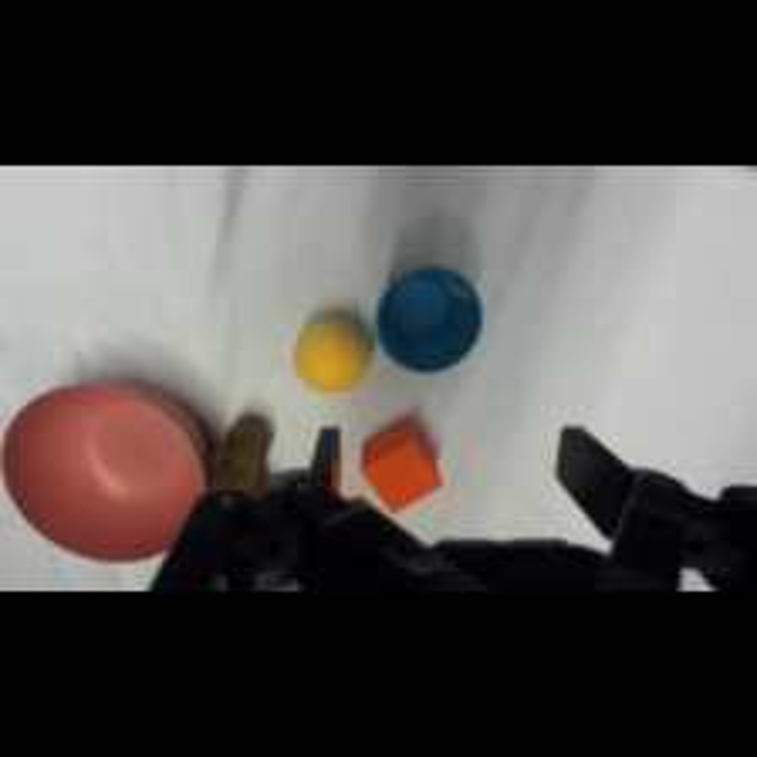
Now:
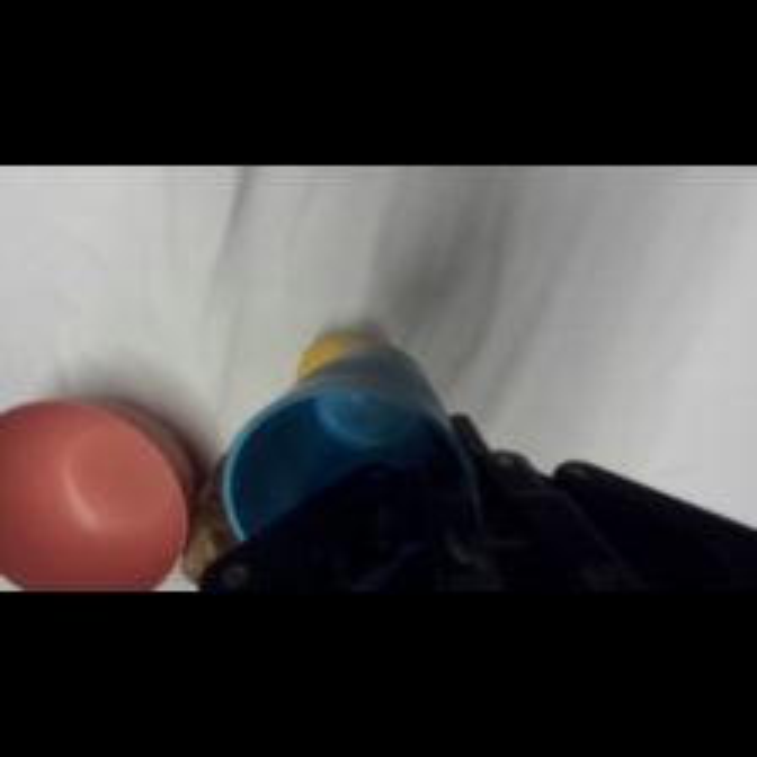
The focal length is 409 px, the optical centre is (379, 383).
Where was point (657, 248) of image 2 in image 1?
[601, 233]
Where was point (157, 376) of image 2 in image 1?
[167, 359]
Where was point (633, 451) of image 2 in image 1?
[584, 407]
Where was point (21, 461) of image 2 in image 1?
[51, 438]
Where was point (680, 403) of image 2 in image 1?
[622, 366]
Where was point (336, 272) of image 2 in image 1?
[323, 261]
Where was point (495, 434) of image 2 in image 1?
[467, 398]
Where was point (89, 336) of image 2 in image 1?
[103, 325]
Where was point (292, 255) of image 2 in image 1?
[284, 246]
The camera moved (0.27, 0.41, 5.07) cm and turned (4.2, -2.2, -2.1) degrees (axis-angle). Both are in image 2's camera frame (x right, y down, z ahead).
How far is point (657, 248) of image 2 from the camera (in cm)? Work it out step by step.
In image 1: (601, 233)
Lens distortion: small
With the camera's turn undone = (601, 233) rotated by (-4.2, 2.2, 2.1) degrees = (621, 272)
Shift in x = 621 - 657 = -36 px
Pixels from centre = 621 - 379 = 242 px
Depth = (focal length × move right - pixels from centre × move ahead) / shift = (409 × 0.27 - 242 × 5.07) / (-36) = (110.43 - 1226.94) / (-36) = -1116.51 / (-36) = 31.0 cm
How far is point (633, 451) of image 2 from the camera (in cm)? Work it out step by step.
In image 1: (584, 407)
Lens distortion: small
With the camera's turn undone = (584, 407) rotated by (-4.2, 2.2, 2.1) degrees = (604, 446)
Shift in x = 604 - 633 = -29 px
Pixels from centre = 604 - 379 = 225 px
Depth = (focal length × move right - pixels from centre × move ahead) / shift = (409 × 0.27 - 225 × 5.07) / (-29) = (110.43 - 1140.75) / (-29) = -1030.32 / (-29) = 35.5 cm
